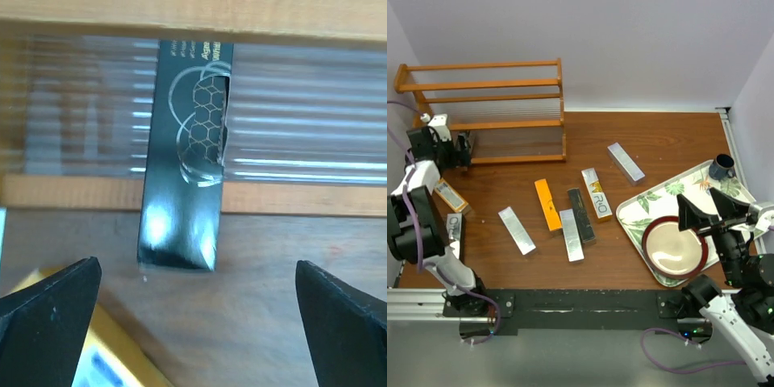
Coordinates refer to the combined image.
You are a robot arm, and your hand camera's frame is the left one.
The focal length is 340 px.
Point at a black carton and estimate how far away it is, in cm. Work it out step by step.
Location: (185, 174)
Opposite edges: (148, 150), (223, 157)
Size in the image = √((223 - 148)² + (157 - 150)²) = 75 px
Physical size ≈ 3.8 cm
Depth = focal length · physical size / size in the image = 340 · 3.8 / 75 = 17.2 cm
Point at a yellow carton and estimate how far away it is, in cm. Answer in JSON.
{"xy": [105, 382], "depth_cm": 19.2}
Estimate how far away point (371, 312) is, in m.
0.087
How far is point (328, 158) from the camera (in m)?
0.247
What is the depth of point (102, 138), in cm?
23.9
